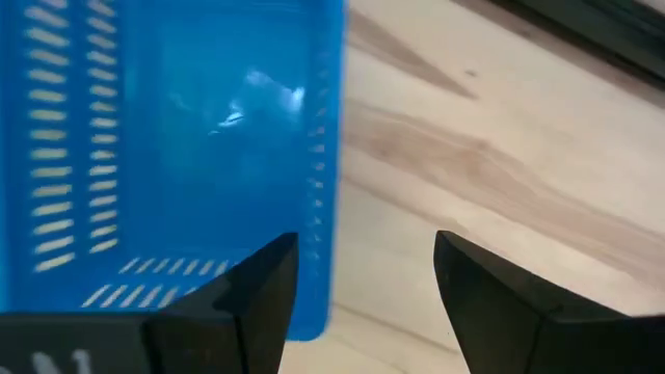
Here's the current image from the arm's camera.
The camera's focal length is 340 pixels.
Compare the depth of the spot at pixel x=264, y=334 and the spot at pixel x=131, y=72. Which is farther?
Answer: The spot at pixel x=131, y=72.
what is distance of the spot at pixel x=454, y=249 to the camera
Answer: 9.1 centimetres.
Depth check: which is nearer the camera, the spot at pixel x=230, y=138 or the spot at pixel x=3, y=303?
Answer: The spot at pixel x=3, y=303.
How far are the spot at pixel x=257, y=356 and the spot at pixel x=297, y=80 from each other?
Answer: 12.9 centimetres.
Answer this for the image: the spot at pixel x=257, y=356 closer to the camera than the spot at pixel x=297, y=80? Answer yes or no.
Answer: Yes.
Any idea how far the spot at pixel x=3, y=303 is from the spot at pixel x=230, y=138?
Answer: 10.1 centimetres.
